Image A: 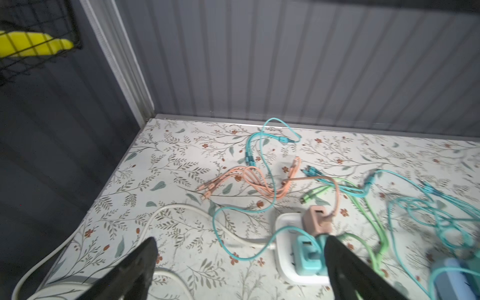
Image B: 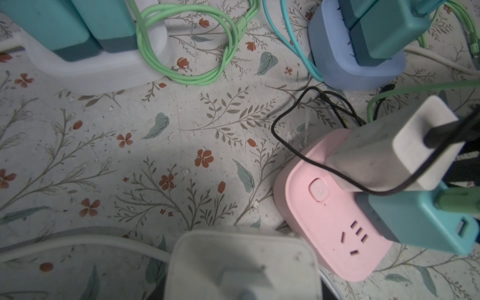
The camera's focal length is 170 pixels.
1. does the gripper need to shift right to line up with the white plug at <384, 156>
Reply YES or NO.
YES
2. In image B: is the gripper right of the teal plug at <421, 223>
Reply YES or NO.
NO
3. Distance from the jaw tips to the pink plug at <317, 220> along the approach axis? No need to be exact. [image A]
About 119 mm
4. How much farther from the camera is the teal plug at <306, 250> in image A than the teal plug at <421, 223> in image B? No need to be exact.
123 mm
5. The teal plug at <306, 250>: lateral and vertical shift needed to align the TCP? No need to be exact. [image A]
Right: 91 mm / down: 128 mm
